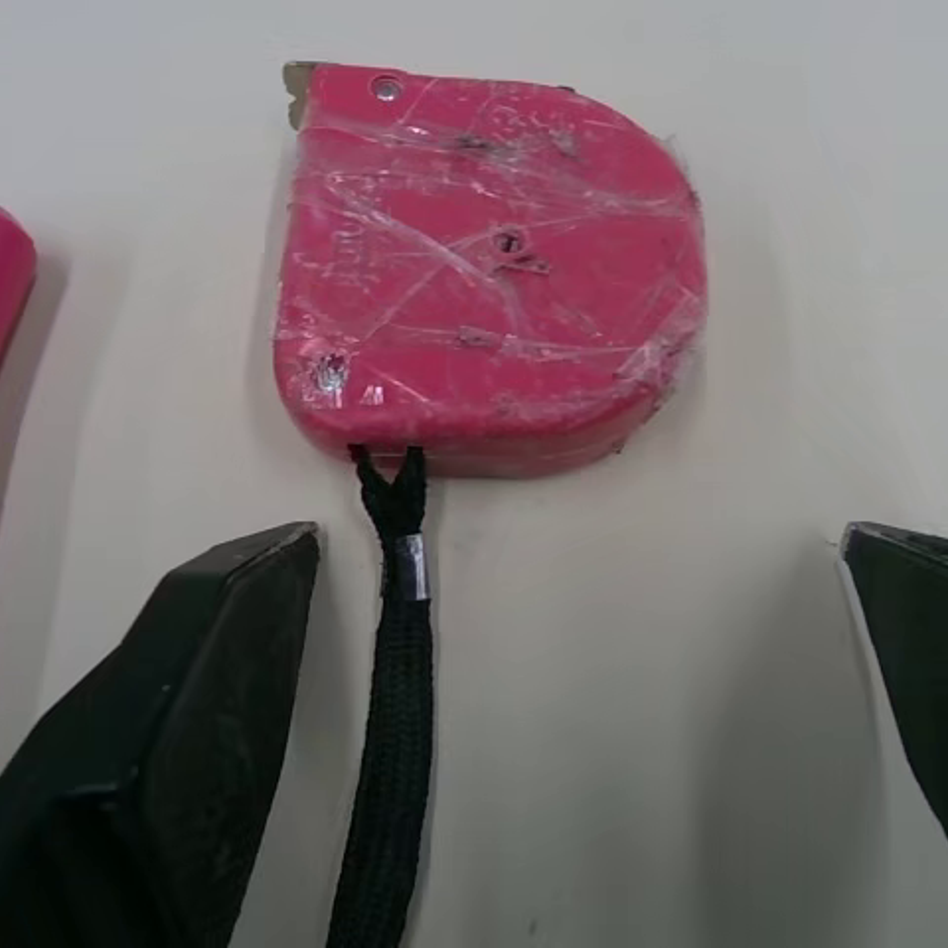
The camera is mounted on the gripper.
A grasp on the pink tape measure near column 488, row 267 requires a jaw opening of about 57 mm.
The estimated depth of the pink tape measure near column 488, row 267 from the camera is 104 mm.
